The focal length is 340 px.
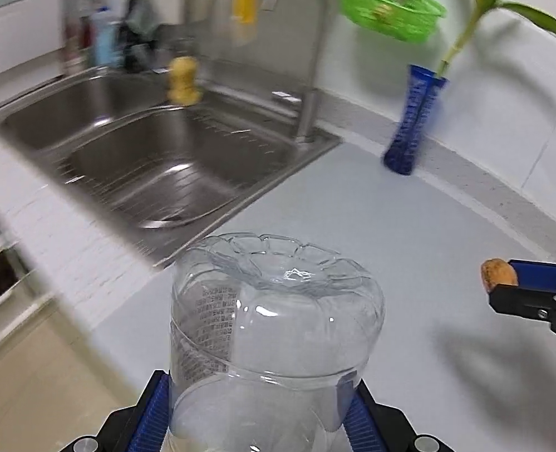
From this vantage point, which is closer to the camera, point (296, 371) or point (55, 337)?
point (296, 371)

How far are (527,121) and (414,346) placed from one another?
403 millimetres

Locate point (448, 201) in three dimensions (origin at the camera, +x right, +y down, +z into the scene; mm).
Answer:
(272, -50, 502)

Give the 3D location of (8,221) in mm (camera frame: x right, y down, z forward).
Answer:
(-350, -26, 349)

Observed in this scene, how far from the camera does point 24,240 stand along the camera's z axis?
1.078ft

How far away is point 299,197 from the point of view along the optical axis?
44.1cm

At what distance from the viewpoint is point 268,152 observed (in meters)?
0.553

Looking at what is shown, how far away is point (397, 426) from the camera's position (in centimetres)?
7.9

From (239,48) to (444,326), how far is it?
2.130 ft

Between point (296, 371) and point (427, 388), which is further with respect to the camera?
point (427, 388)

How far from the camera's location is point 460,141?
50.5 cm

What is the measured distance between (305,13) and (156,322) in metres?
0.574

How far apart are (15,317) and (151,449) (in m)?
1.312

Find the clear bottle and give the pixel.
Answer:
(269, 362)

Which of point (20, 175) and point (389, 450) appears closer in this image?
point (389, 450)

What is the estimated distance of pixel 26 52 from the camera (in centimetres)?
61.8

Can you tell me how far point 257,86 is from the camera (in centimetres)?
68.2

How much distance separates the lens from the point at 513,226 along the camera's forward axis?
1.607 ft
